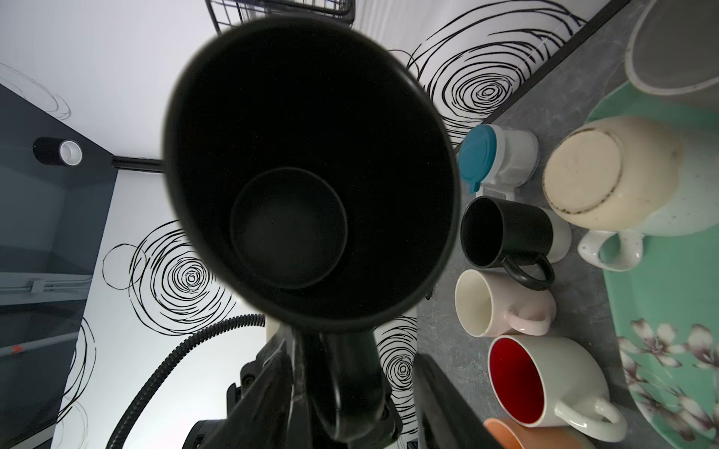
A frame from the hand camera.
- depth reading for the surface at 568,186: 0.219 m
- depth reading for the teal-lidded jar at 494,155: 0.352 m
- depth reading for the red-lined mug at 545,377: 0.247 m
- depth reading for the cream mug at 607,175: 0.190 m
- depth reading for the pink mug at 498,303: 0.296 m
- depth reading for the small black mug at 506,233: 0.284 m
- depth at the surface at 536,406: 0.282 m
- the teal-lidded jar at 494,155 / the surface at 387,58 distance: 0.337 m
